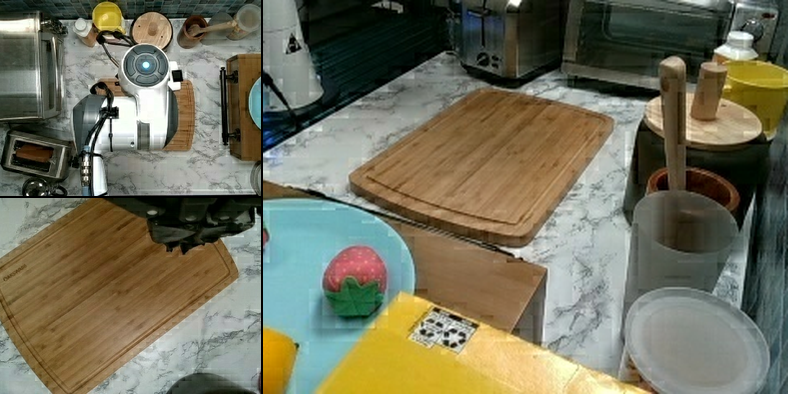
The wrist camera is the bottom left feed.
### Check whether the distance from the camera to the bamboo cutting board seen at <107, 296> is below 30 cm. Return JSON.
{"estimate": false}

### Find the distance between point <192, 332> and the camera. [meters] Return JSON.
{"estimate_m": 0.471}

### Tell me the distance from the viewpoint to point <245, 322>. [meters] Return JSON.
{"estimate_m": 0.476}

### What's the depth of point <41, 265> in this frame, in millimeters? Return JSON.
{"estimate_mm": 473}

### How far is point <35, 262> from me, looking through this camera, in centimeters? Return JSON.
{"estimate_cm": 47.4}

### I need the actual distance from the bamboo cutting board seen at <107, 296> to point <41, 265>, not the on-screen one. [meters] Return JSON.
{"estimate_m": 0.137}

